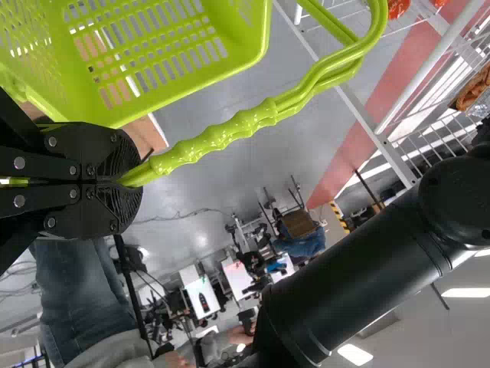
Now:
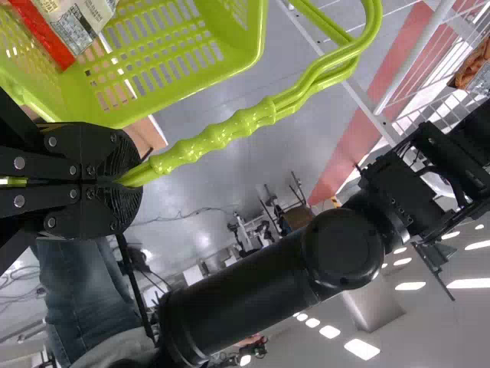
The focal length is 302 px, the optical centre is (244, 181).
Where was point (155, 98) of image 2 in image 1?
moved
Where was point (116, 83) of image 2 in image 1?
moved
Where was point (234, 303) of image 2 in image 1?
moved
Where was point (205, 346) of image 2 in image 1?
moved
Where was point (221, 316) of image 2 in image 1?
moved
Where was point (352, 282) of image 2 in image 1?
moved
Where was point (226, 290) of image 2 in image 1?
moved
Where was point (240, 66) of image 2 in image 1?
moved
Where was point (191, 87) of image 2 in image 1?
moved
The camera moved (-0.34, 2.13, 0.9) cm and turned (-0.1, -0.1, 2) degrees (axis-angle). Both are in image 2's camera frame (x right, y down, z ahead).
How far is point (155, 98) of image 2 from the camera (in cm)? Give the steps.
Match in image 1: it moved, so can't triangulate
Estimated depth ≈ 34.5 cm
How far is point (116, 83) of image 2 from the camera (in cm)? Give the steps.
Match in image 1: it moved, so can't triangulate
Estimated depth ≈ 35.1 cm
